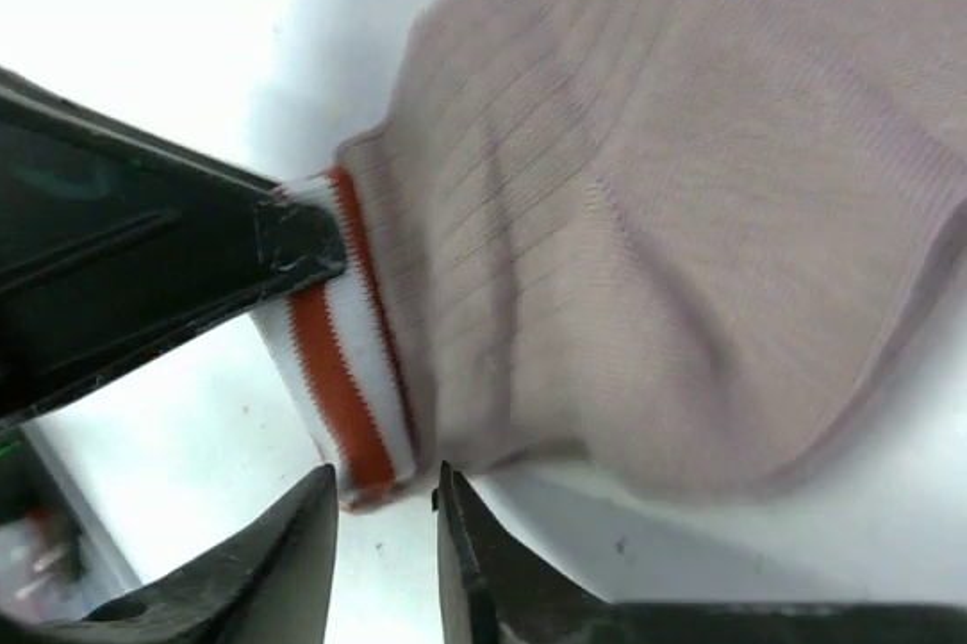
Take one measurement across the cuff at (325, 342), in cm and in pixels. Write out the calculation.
Physical span ≈ 2.9 cm
Edges: (271, 356), (387, 327)
Span in pixels = sqrt((387 - 271)^2 + (356 - 327)^2) = 120 px
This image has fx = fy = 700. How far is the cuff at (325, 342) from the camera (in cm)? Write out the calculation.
Depth = focal length * physical span / span in pixels = 700 * 2.9 / 120 = 16.9 cm
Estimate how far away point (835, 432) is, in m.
0.099
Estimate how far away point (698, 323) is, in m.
0.112
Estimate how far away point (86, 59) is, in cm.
28.8
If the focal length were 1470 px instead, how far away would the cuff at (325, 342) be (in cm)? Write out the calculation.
Depth = focal length * physical span / span in pixels = 1470 * 2.9 / 120 = 35.5 cm
